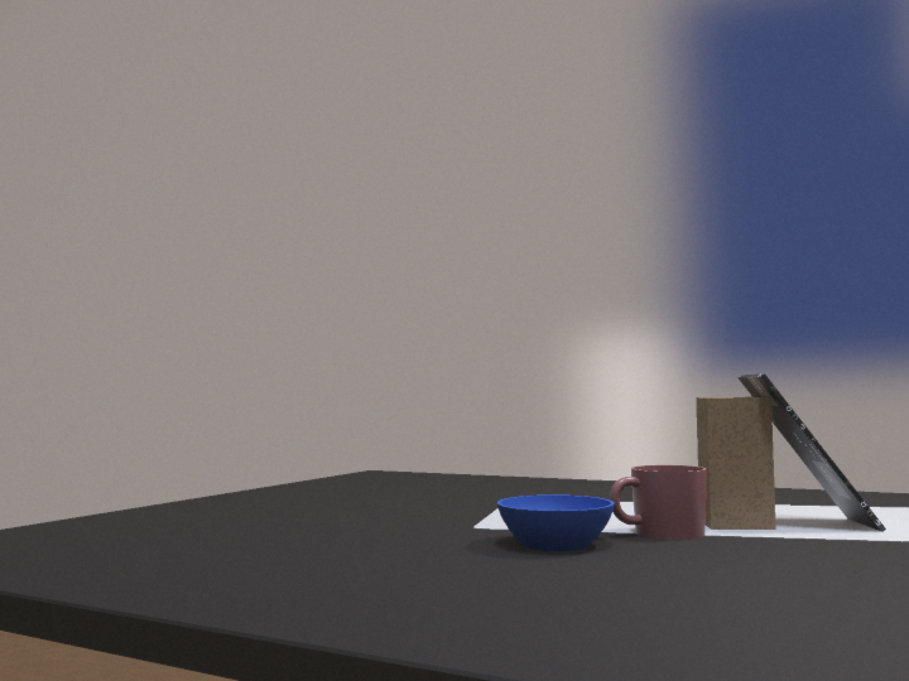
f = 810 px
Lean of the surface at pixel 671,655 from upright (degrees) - 90°
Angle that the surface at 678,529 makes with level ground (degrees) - 86°
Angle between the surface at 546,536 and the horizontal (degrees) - 53°
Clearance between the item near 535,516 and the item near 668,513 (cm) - 1 centimetre
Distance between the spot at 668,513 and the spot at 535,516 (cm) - 15 centimetres
